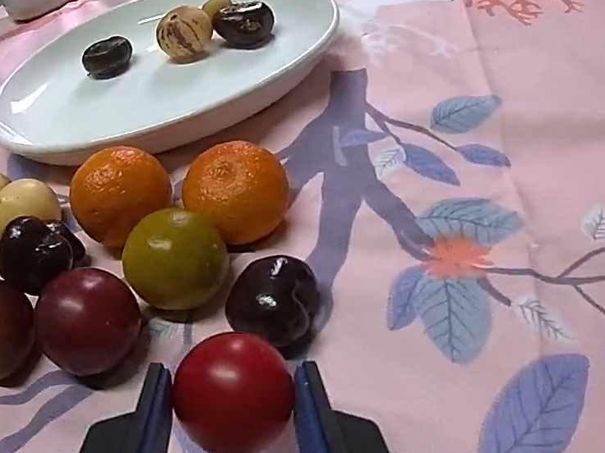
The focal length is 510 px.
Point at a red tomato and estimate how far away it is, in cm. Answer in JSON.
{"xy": [233, 406], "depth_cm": 11.1}
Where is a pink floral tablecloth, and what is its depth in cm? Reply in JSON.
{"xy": [572, 175], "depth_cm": 19.1}
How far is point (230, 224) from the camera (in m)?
0.202
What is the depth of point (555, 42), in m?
0.267
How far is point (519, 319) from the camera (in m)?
0.150
